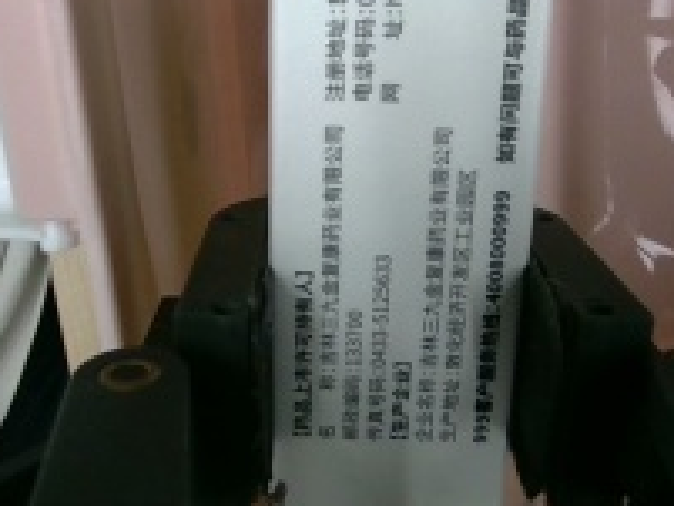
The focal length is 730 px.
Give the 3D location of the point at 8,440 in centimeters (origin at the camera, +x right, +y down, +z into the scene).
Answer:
(-13.8, 7.8, 30.6)

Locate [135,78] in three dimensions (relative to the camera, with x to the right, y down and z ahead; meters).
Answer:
(-0.029, -0.025, 0.103)

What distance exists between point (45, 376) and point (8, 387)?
0.047ft

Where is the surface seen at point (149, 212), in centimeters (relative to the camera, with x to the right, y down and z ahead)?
(-2.6, -0.6, 9.9)

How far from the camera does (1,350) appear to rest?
28.6cm

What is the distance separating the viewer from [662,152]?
0.715ft

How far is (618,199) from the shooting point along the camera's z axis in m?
0.222

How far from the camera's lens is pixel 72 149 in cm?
8.7

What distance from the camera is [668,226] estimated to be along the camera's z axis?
225 mm

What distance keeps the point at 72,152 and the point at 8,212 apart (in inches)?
1.24

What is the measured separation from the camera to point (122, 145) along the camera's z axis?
0.098m

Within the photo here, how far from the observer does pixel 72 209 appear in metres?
0.090

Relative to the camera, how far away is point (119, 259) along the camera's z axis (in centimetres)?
8.9

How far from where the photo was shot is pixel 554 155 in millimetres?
218
